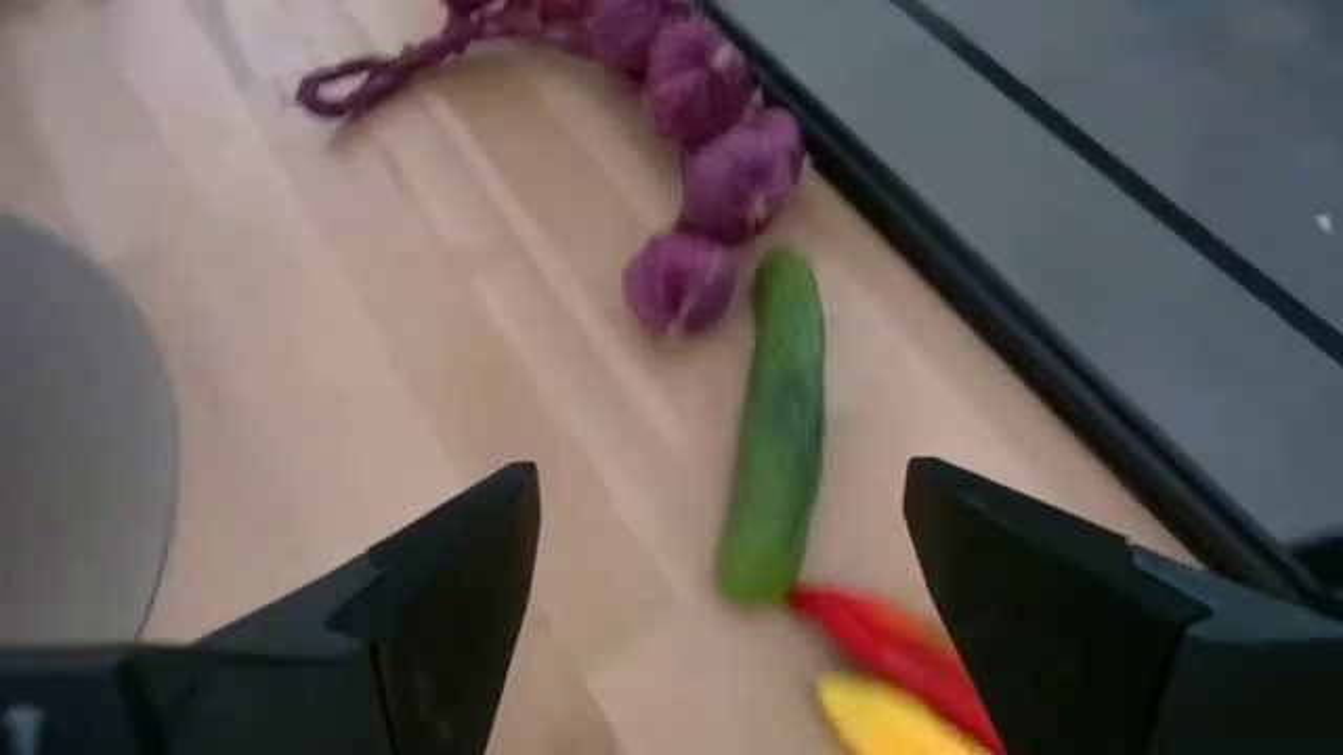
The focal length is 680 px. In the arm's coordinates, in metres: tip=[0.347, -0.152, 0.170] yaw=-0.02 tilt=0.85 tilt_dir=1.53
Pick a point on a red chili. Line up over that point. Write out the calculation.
Red chili: pixel (888, 640)
Spot straight below the gripper: (683, 638)
Offset right in the image ≈ 0.074 m
Offset up in the image ≈ -0.003 m
Image right, in the arm's axes = (cos(yaw), sin(yaw)) = (cos(-0.02), sin(-0.02)) = (1.000, -0.020)
Image up, in the arm's axes = (-sin(yaw), cos(yaw)) = (0.020, 1.000)
Move = offset right * image right + offset up * image up = 0.074 * (1.000, -0.020) + (-0.003) * (0.020, 1.000) = (0.074, -0.004) m
New position = tip + move = (0.347, -0.152) + (0.074, -0.004) = (0.421, -0.156) m
Length of the move = sqrt(0.074^2 + (-0.004)^2) = 0.074 m
Lined up before the move (within 0.02 m)? 0.074 >= 0.02, so no
